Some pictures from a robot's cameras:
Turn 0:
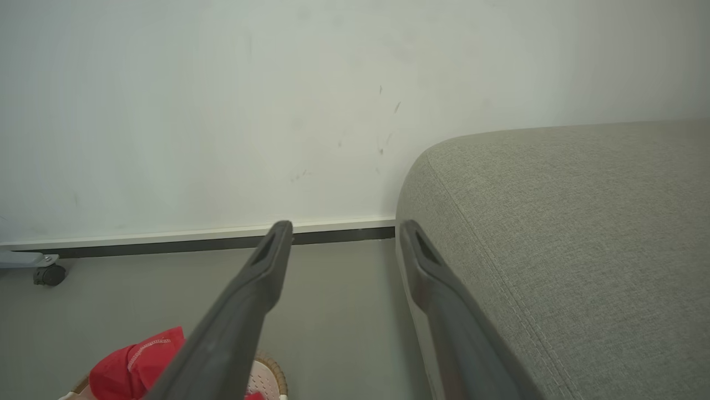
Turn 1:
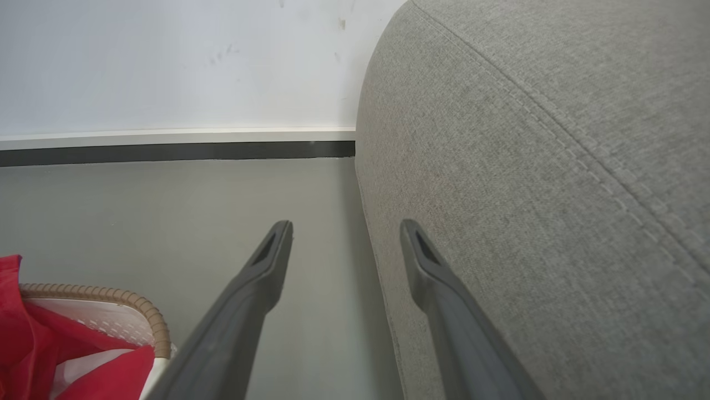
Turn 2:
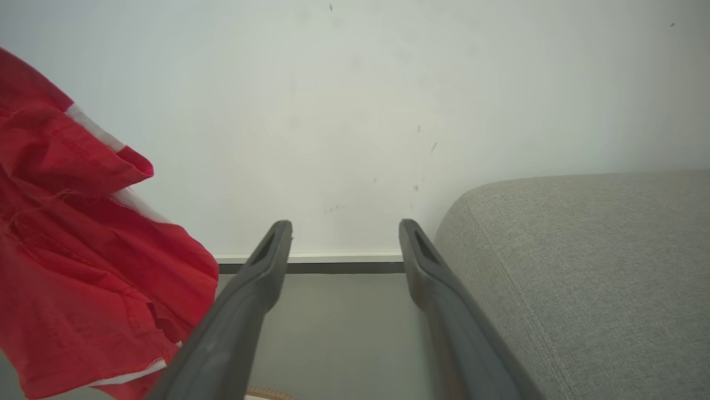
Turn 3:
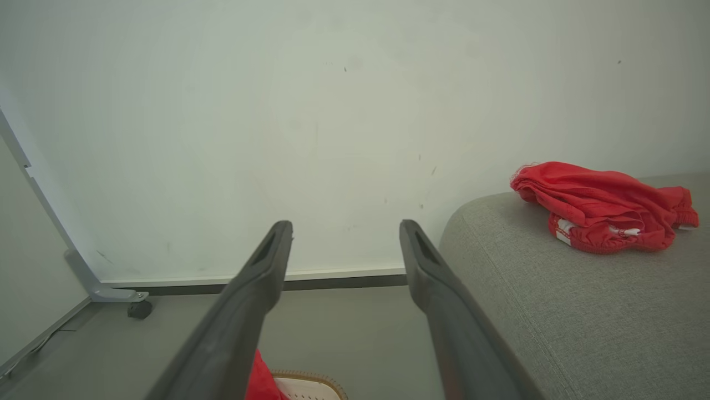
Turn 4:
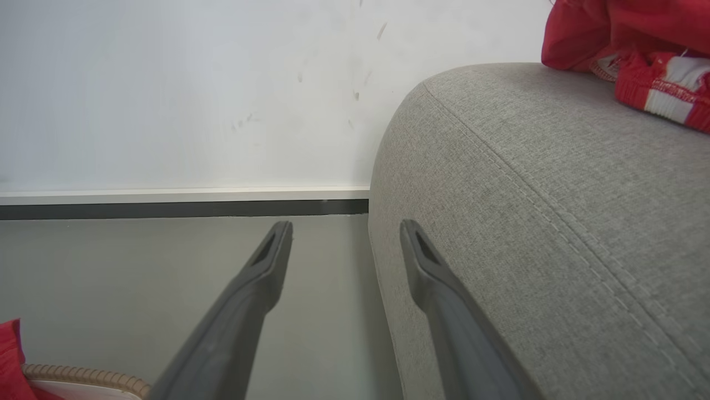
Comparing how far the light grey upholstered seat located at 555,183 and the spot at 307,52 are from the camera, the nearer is the light grey upholstered seat located at 555,183.
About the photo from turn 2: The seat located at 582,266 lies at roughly 0.254 m from the camera.
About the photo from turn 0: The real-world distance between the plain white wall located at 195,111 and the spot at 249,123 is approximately 0.108 m.
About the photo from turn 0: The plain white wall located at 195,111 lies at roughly 0.529 m from the camera.
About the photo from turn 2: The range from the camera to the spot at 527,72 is 0.458 m.
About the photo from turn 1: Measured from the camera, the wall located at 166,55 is 0.409 m away.
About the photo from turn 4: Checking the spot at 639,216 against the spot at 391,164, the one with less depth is the spot at 639,216.
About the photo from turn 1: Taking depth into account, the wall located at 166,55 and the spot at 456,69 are 0.465 m apart.
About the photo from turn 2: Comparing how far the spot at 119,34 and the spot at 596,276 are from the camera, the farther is the spot at 119,34.
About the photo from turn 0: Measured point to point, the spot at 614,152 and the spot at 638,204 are 0.117 m apart.
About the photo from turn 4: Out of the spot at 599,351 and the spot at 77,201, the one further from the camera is the spot at 77,201.
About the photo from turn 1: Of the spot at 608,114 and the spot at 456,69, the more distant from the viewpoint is the spot at 456,69.
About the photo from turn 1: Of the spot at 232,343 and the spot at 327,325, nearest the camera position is the spot at 232,343.
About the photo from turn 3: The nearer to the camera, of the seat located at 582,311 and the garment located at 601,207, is the seat.
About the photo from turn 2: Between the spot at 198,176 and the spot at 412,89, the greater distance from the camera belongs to the spot at 198,176.
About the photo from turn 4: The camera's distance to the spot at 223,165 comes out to 0.500 m.
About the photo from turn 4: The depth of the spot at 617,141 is 0.138 m.
